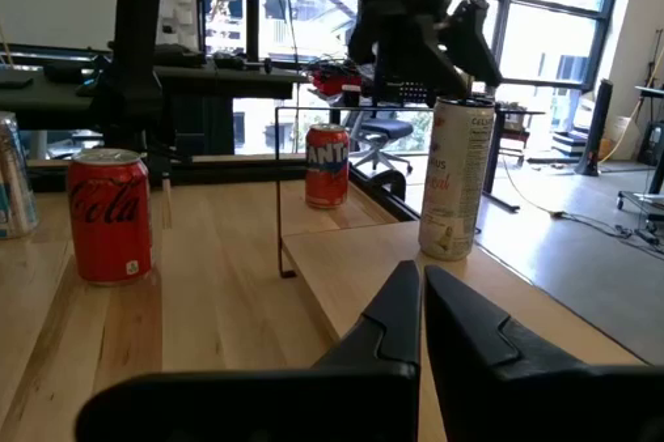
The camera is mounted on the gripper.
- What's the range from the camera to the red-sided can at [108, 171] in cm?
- Approx. 37.2 cm.
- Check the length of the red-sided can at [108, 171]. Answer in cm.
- Approx. 12.7 cm.
